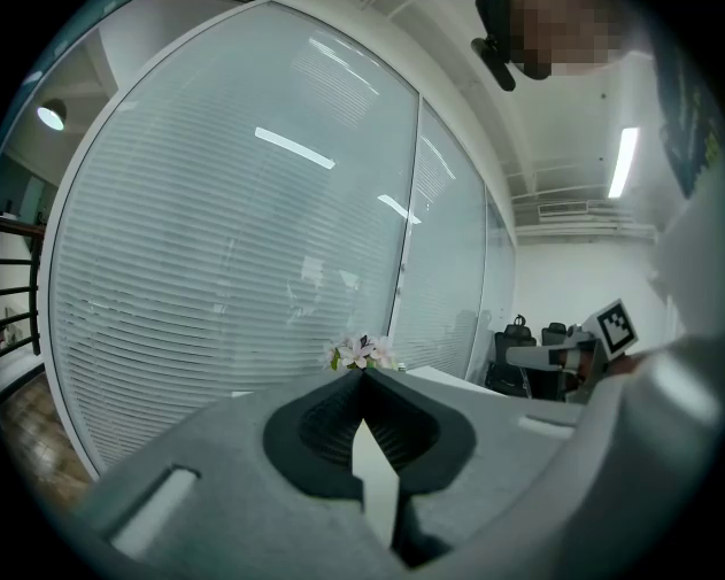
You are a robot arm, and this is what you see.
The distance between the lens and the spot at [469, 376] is 1.359 m.
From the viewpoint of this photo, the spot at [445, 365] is 1.003 m away.
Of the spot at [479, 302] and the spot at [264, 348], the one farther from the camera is the spot at [479, 302].
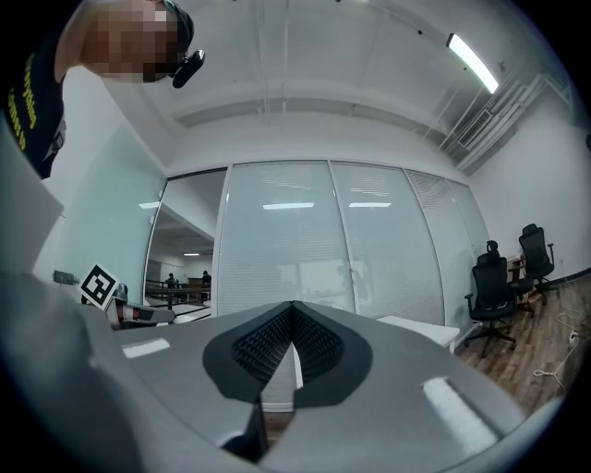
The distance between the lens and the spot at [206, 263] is 4.097 m.
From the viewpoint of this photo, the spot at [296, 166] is 1.401 m away.
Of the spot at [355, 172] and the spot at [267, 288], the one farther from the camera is the spot at [355, 172].
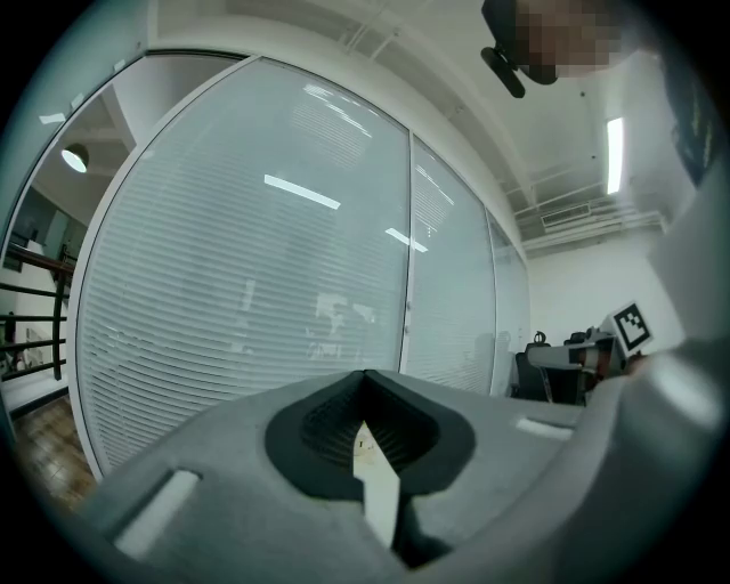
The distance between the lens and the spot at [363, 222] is 0.622 m.
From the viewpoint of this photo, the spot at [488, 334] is 1.113 m away.
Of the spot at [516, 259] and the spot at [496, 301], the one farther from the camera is the spot at [516, 259].
